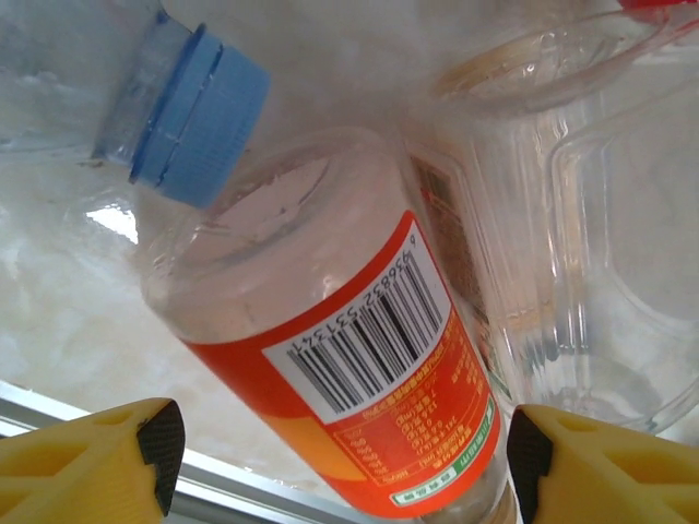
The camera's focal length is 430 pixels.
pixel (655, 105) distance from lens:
0.137 metres
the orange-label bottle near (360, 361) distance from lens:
0.077 metres
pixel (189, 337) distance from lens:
0.078 metres
